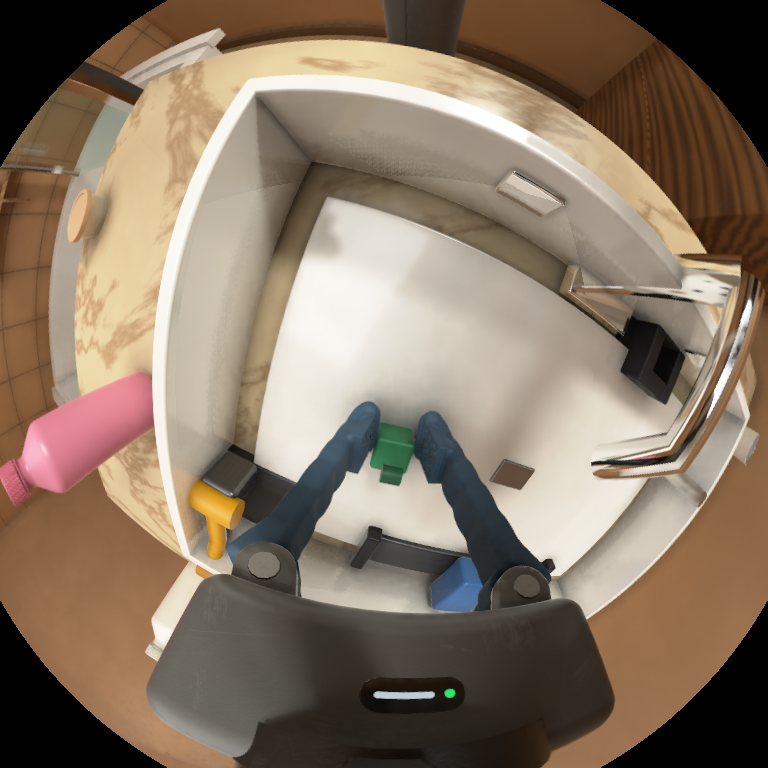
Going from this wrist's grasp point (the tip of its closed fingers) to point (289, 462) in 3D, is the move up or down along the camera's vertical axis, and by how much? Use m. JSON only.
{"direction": "down", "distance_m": 0.036}

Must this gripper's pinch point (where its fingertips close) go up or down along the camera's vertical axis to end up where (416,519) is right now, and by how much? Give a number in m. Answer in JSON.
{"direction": "down", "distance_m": 0.092}

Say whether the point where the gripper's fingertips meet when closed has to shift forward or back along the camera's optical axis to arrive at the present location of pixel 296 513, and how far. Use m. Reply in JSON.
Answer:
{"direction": "back", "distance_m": 0.094}

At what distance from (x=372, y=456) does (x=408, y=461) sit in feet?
0.079

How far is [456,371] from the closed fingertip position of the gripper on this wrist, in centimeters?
5.5

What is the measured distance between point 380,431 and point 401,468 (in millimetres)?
32

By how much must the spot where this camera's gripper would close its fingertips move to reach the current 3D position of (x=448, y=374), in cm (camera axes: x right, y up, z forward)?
(3.4, 3.6, -0.1)

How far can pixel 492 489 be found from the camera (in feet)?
0.658

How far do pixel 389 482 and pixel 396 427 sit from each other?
0.148ft

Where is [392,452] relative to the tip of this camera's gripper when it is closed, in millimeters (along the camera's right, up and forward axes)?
(-3, -15, -6)

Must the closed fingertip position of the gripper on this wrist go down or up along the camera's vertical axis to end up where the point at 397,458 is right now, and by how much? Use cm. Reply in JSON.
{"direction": "down", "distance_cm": 1.9}

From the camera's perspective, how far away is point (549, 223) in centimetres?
11.0

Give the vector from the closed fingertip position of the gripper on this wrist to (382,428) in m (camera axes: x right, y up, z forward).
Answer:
(-0.010, 0.000, 0.004)

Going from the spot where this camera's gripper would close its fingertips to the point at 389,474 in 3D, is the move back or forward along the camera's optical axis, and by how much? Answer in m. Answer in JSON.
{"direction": "back", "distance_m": 0.027}

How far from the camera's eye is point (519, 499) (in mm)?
203

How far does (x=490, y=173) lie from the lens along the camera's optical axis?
9.2 cm

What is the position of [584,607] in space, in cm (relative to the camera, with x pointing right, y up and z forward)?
(27.3, -30.5, 19.3)

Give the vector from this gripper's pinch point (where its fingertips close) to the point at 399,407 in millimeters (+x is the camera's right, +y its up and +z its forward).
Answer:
(2, 13, 9)

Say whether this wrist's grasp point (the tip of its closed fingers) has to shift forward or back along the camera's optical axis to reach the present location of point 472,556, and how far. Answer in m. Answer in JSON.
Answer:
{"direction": "back", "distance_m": 0.086}

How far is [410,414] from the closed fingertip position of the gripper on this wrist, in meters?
0.016
